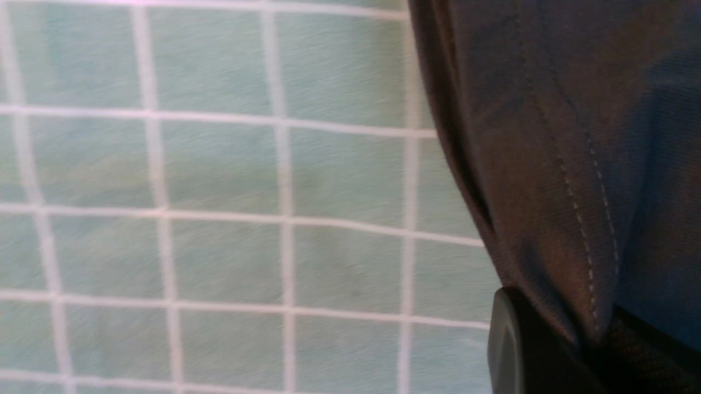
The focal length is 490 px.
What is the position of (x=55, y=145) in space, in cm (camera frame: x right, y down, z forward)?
(-11.1, -2.2, 18.6)

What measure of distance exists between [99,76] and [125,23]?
0.021m

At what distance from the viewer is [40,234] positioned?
19.5cm

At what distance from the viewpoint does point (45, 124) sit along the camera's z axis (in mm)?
184

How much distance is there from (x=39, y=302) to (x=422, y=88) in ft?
0.573

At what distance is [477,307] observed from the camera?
201mm

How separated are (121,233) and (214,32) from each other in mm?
86

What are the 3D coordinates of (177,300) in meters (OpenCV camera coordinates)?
(-0.071, 0.039, 0.202)

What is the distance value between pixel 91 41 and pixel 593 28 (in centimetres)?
16.9

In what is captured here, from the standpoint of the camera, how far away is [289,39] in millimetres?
175

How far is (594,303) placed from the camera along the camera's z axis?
0.102 m

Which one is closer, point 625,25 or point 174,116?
point 625,25

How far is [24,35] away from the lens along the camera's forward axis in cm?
17.5

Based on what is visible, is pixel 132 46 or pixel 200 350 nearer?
pixel 132 46

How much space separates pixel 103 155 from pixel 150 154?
1.7cm

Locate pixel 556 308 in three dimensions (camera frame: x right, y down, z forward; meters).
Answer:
(0.043, 0.022, 0.104)

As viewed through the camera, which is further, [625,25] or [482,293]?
[482,293]

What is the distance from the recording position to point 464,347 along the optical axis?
205 millimetres

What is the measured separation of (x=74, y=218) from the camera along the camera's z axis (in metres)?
0.193

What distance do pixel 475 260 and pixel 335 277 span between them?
0.056 m

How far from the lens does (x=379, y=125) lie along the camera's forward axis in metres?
0.183
